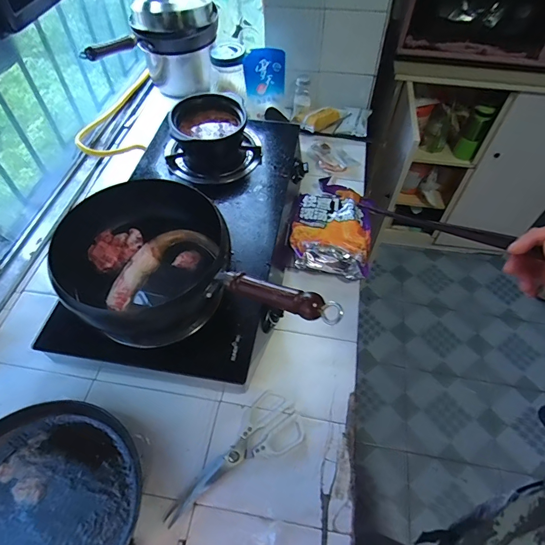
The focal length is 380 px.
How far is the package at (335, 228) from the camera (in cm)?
83.7
